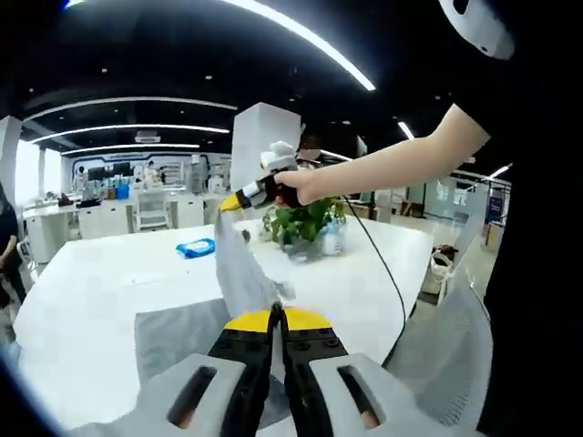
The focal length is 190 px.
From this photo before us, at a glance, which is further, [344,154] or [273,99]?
[344,154]

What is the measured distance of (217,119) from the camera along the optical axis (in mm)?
4268

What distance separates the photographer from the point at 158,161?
4.88m

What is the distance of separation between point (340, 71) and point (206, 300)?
3.19 metres

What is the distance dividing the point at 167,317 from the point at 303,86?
11.703ft

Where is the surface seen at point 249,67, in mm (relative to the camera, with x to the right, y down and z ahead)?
(-533, -2353, 2223)

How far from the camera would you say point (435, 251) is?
889mm

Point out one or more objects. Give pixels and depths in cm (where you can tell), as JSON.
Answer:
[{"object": "white table", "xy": [100, 282]}, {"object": "potted plant", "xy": [301, 222], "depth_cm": 81.9}, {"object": "clear bottle", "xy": [332, 238]}, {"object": "grey towel", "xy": [238, 273]}]

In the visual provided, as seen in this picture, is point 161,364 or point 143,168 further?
point 143,168

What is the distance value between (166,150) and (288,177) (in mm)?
6274

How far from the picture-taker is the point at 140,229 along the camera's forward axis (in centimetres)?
215.2

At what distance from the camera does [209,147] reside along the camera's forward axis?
5487 mm

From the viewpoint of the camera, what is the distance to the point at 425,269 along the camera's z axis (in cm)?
66.8

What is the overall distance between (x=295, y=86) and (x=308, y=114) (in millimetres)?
1141

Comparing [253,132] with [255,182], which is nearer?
[255,182]

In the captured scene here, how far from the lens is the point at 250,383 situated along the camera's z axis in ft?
0.15

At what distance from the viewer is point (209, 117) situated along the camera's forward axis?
412.3 cm

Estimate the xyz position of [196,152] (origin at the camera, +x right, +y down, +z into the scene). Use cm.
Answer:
(-281.1, -221.6, 545.9)
